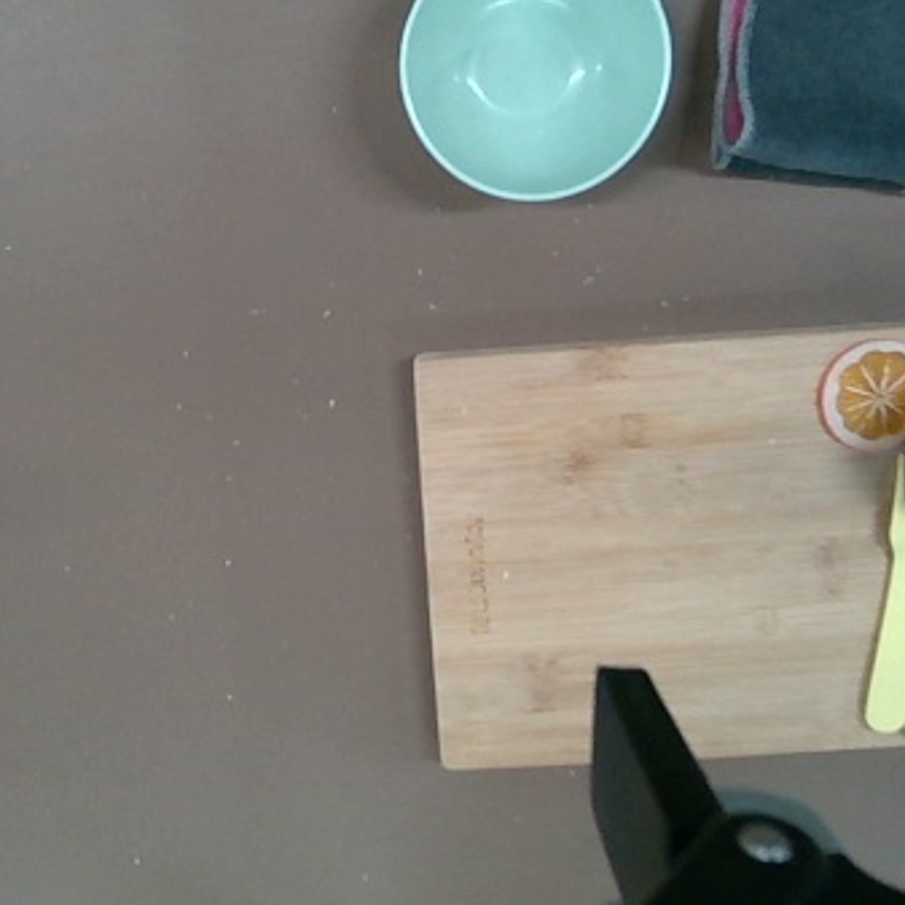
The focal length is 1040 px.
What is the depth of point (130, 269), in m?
0.538
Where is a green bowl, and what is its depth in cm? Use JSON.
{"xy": [535, 41], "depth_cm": 49.2}
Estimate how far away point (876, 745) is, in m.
0.564
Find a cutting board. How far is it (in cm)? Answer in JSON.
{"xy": [643, 503], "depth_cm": 53.9}
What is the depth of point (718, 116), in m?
0.491
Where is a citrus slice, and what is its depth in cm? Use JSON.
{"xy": [876, 388], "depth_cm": 51.7}
